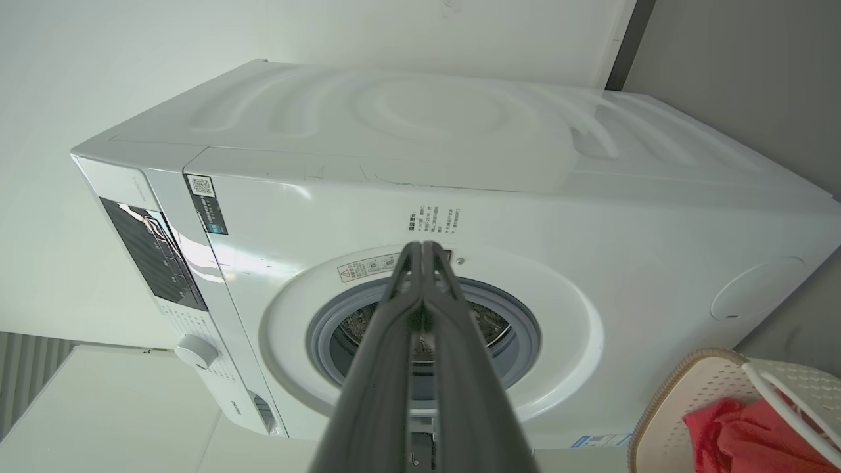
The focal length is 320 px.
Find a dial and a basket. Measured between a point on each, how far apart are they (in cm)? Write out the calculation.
Dial: at (195, 352), depth ~ 44.3 cm
Basket: at (696, 387), depth ~ 42.9 cm
Offset across the image ~ 69.9 cm
Depth offset = 44.3 - 42.9 = 1.4 cm
Distance = sqrt(offset across the image**2 + depth offset**2) = sqrt(69.9**2 + 1.4**2) = 69.9 cm
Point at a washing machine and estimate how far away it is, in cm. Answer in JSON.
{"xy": [460, 131], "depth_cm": 41.6}
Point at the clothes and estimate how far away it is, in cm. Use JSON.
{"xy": [736, 426], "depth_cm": 39.2}
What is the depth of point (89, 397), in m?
1.19
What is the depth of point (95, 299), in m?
1.24
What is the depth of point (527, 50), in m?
0.76
